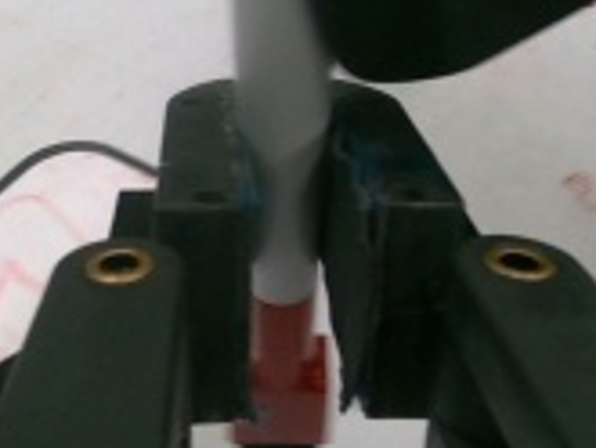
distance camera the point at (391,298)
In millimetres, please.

approximately 86mm

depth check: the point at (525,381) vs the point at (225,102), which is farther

the point at (225,102)

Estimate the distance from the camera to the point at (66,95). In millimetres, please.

approximately 244mm

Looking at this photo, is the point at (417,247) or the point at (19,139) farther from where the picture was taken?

the point at (19,139)

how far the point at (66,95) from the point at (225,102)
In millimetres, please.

approximately 155mm

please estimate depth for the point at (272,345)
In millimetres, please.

approximately 109mm

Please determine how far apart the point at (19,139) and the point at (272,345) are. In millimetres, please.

approximately 151mm

